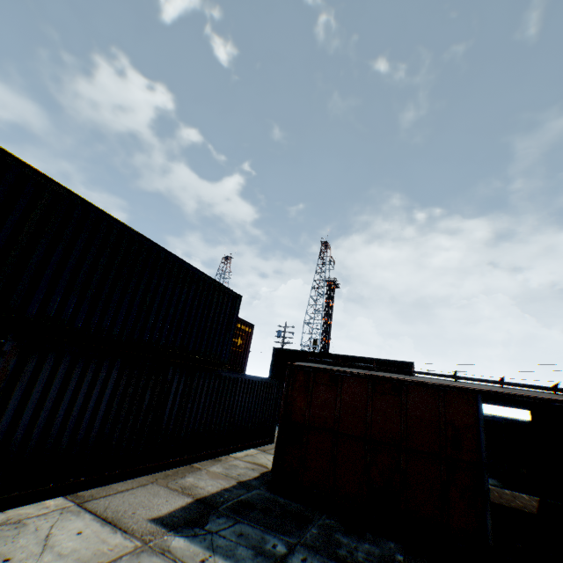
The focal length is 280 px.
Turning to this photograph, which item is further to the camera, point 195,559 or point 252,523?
point 252,523

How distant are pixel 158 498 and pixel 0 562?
300cm

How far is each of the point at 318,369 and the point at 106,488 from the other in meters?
5.95

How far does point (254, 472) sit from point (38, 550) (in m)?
6.22

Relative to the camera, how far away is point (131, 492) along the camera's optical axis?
21.4ft

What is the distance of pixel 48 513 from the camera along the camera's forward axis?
5.16 metres

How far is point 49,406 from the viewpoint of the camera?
5.69 meters

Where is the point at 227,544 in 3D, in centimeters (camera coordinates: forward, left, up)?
(511, 98, -479)

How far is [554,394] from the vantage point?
23.3 ft

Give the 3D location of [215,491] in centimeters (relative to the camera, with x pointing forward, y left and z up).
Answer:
(733, 173, -546)

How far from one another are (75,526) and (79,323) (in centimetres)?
368

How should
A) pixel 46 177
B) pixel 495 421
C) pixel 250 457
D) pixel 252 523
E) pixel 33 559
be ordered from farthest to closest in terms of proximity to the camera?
pixel 495 421
pixel 250 457
pixel 252 523
pixel 46 177
pixel 33 559

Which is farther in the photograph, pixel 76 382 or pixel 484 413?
pixel 484 413

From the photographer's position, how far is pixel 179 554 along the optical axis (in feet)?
15.2

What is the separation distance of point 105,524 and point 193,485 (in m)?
2.72

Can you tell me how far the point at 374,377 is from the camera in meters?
7.87

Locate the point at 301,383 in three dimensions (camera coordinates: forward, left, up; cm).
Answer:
(870, -61, -314)

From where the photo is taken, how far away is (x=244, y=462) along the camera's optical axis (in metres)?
10.2

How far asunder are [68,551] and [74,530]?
2.02ft

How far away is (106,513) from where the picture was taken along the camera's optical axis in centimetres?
548

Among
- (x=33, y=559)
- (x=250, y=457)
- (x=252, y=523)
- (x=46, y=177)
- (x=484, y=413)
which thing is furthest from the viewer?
(x=484, y=413)

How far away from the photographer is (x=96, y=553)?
4.33 meters

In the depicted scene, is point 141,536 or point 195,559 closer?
point 195,559
